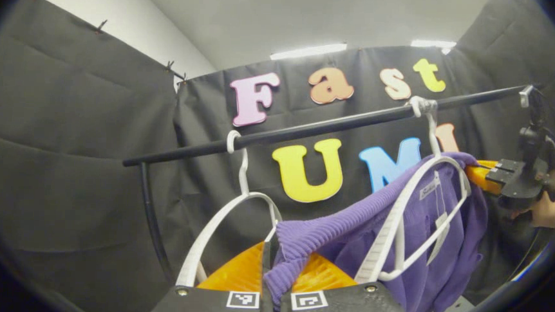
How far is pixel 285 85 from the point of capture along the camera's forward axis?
1.094 metres

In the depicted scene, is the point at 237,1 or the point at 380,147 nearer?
the point at 380,147

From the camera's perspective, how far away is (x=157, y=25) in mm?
1274

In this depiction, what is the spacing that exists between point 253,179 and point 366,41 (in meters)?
2.576

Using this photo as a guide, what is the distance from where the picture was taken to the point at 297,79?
108.8 centimetres

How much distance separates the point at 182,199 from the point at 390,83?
4.474ft

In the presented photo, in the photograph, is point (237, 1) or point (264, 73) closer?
point (264, 73)

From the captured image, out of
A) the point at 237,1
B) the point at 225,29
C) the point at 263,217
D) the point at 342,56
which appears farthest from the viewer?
the point at 225,29

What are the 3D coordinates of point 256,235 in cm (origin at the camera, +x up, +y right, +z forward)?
(-40.8, -9.1, 86.4)

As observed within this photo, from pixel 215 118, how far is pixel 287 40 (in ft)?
6.140

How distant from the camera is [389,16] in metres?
1.612

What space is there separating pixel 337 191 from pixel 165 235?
2.744 feet

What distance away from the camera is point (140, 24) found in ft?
3.409

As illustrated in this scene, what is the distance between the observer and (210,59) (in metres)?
2.501

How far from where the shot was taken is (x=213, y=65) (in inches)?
103.05

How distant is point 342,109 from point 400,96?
36.9 centimetres

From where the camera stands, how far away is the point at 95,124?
0.573 meters

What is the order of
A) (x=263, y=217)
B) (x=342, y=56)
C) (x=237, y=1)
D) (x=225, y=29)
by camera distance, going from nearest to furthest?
(x=263, y=217), (x=342, y=56), (x=237, y=1), (x=225, y=29)

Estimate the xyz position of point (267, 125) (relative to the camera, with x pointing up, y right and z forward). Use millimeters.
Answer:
(177, -52, 1054)

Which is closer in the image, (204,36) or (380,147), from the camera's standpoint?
(380,147)

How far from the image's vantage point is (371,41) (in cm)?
218.3

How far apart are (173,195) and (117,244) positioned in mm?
439

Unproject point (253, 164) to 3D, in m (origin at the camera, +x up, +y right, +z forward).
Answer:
(-0.048, -0.118, 1.008)
